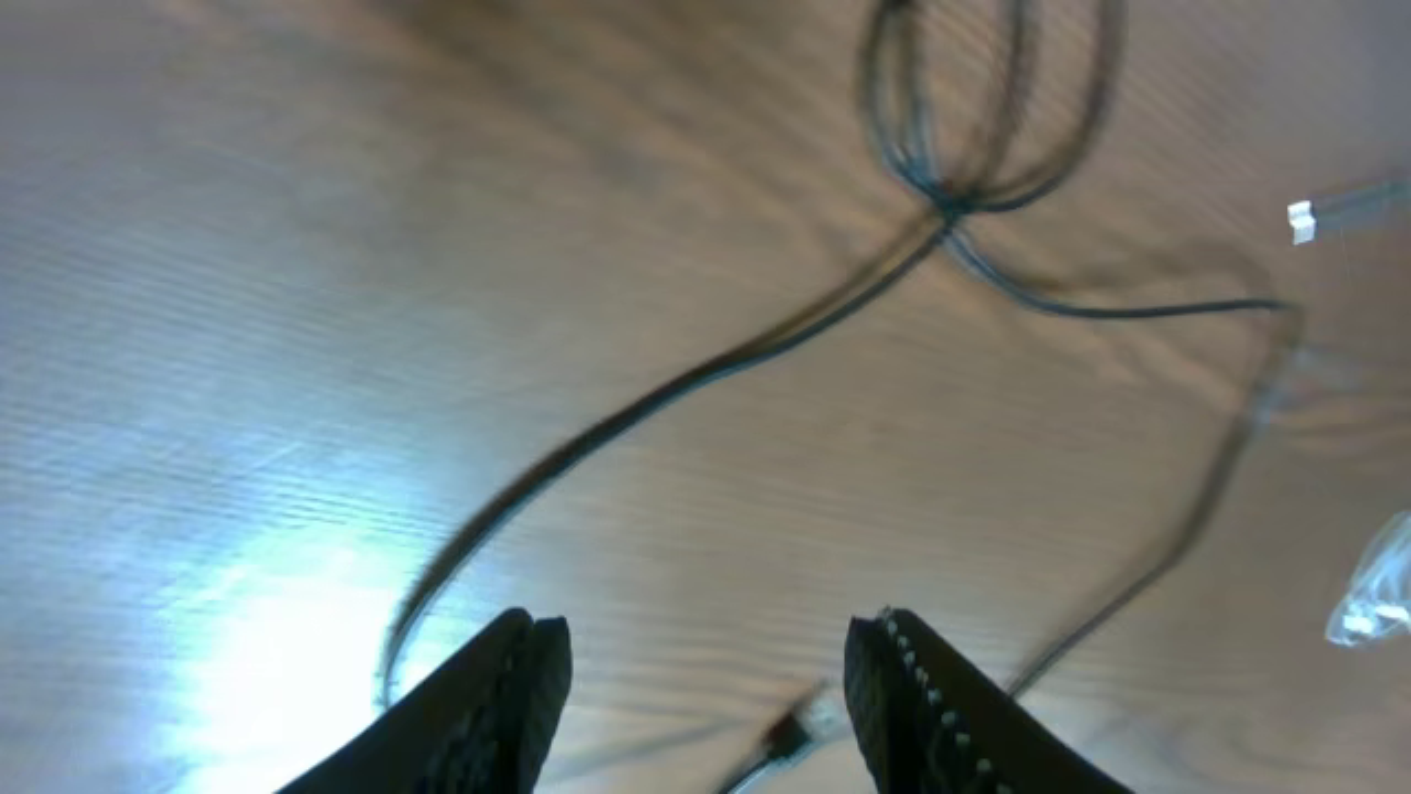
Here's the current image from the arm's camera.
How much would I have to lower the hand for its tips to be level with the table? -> About 13.5 centimeters
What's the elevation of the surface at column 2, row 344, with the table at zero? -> About 0.0 centimeters
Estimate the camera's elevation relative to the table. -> About 20.9 centimeters
